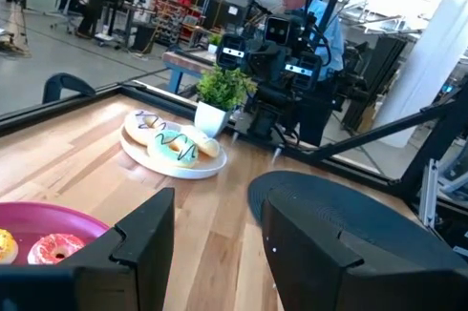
<question>Which is the shorter reach from the fingertips, the yellow donut located at (208,145) or the pink plate located at (32,219)?</question>
<answer>The pink plate.</answer>
<question>In which direction and by how much should the end effector translate sideways to align with the pink donut located at (55,245)?</question>
<answer>0.134 meters left.</answer>
<question>How much further along its pointing direction must the tool tip go to reach the level of the pink donut located at (55,245)?</question>
<answer>Around 0.130 meters.</answer>
<question>up or down, tool frame, gripper line to the pink donut located at (55,245), how far</question>
<answer>0.116 meters down.</answer>
